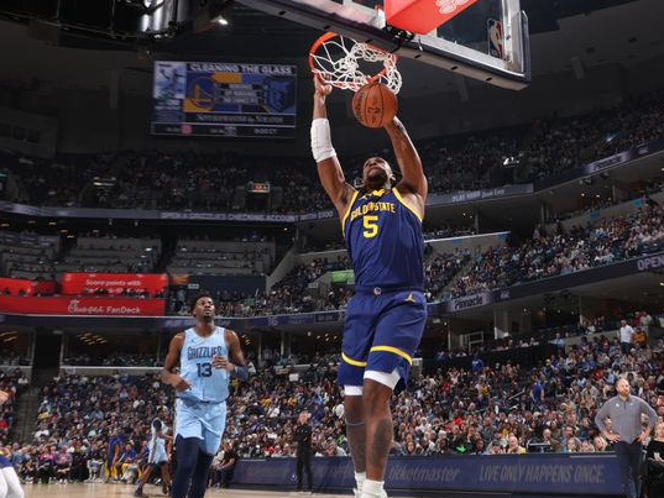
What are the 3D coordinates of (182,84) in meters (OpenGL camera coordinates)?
(-7.49, 8.25, -36.28)

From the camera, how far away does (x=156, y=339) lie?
4103 centimetres

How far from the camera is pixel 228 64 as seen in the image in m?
36.5

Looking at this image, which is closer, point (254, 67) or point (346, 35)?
point (346, 35)

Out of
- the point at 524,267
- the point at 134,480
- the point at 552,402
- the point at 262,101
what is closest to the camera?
the point at 552,402

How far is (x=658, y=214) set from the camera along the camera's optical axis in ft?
89.7

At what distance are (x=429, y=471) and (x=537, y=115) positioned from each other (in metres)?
29.4

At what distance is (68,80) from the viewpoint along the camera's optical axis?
42.9 metres

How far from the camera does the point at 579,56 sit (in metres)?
37.0

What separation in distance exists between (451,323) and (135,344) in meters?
18.4

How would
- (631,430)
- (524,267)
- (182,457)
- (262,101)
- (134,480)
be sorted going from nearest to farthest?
(182,457), (631,430), (134,480), (524,267), (262,101)

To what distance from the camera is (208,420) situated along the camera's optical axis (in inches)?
243

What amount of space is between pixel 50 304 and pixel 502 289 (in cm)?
2167

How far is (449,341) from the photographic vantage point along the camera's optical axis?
3614 cm

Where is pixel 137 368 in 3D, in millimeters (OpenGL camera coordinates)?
(-10016, -6202, -37199)

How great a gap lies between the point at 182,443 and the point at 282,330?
103ft

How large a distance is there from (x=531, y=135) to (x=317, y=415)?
20.6m

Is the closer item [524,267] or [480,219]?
[524,267]

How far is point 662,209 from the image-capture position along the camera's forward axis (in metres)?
27.9

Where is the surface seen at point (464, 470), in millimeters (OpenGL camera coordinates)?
(2667, -4459, -14271)

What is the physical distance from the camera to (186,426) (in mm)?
6080

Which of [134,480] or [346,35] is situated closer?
[346,35]

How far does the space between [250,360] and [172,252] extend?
785 cm
